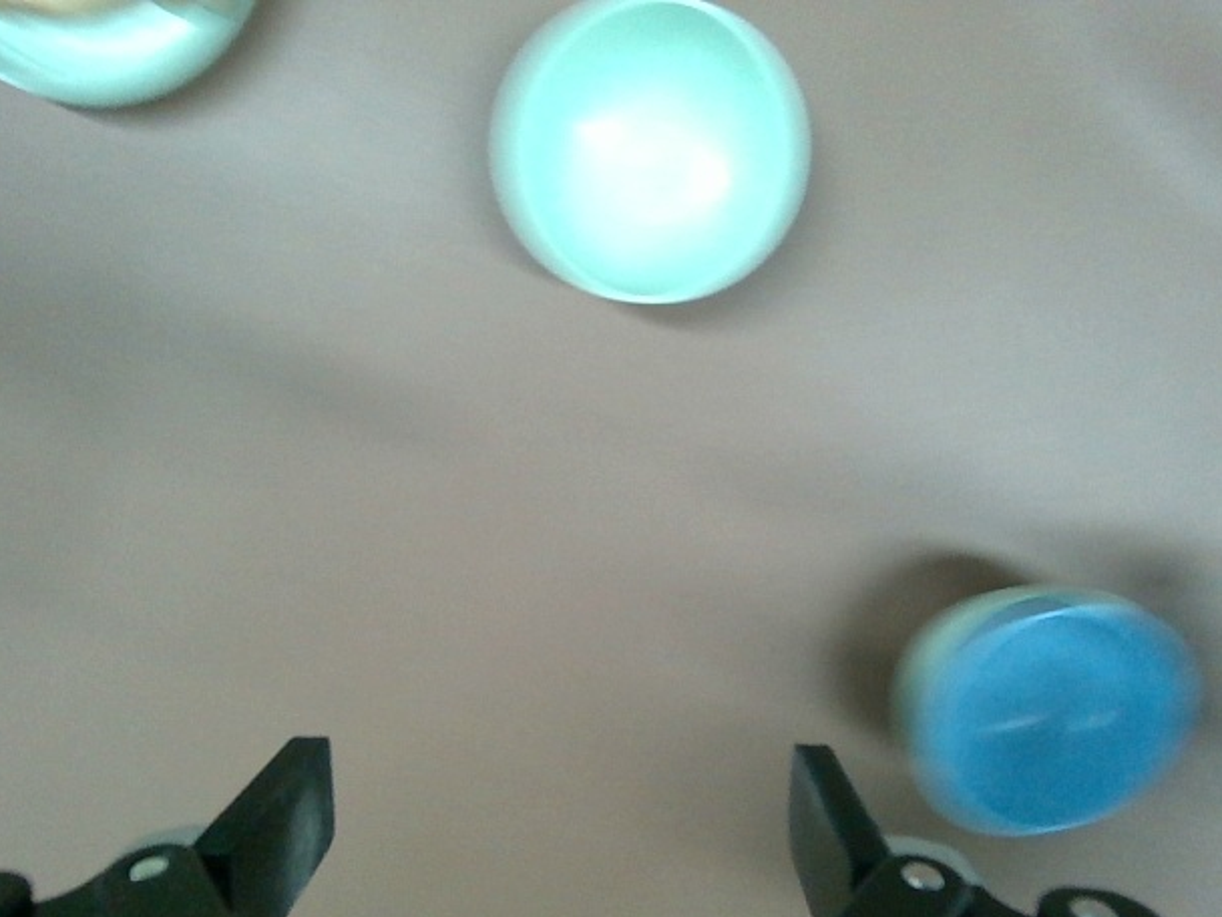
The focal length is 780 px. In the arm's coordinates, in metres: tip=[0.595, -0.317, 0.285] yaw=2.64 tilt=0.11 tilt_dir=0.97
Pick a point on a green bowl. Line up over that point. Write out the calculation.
Green bowl: pixel (654, 151)
Going straight down, the gripper lands at: (598, 500)
Offset right in the image ≈ 0.034 m
Offset up in the image ≈ 0.186 m
Image right, in the arm's axes = (cos(yaw), sin(yaw)) = (cos(2.64), sin(2.64)) = (-0.877, 0.481)
Image up, in the arm's axes = (-sin(yaw), cos(yaw)) = (-0.481, -0.877)
Move = offset right × image right + offset up × image up = 0.034 × (-0.877, 0.481) + 0.186 × (-0.481, -0.877) = (-0.119, -0.147) m
Target = tip + move = (0.595, -0.317) + (-0.119, -0.147) = (0.476, -0.464) m
Length of the move = √((-0.119)² + (-0.147)²) = 0.189 m
Lined up to begin with (within 0.02 m)? 0.189 ≥ 0.02, so no
